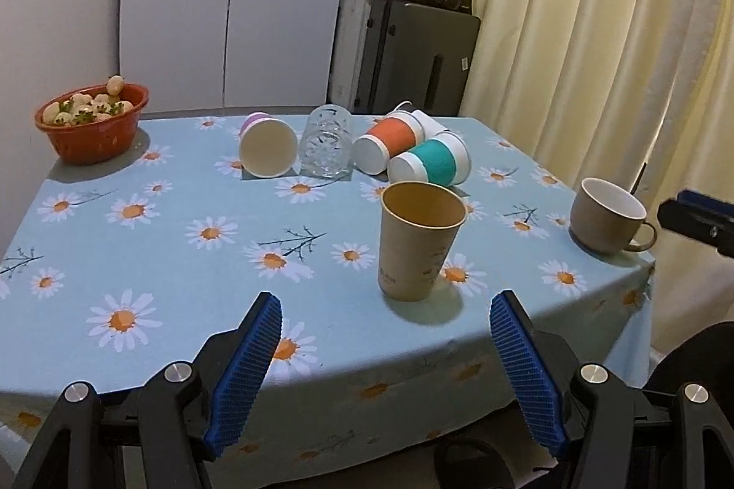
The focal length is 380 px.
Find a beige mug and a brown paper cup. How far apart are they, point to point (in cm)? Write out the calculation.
Beige mug: pixel (607, 214), depth ≈ 40.3 cm
Brown paper cup: pixel (415, 238), depth ≈ 28.0 cm
Gap in the image plane ≈ 24.2 cm
Depth gap = 40.3 − 28.0 = 12.3 cm
Straight-line distance = √(gap in the image plane² + depth gap²) = √(24.2² + 12.3²) = 27.1 cm
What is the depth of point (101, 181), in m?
0.38
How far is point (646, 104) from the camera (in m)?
0.81
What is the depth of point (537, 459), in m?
0.56
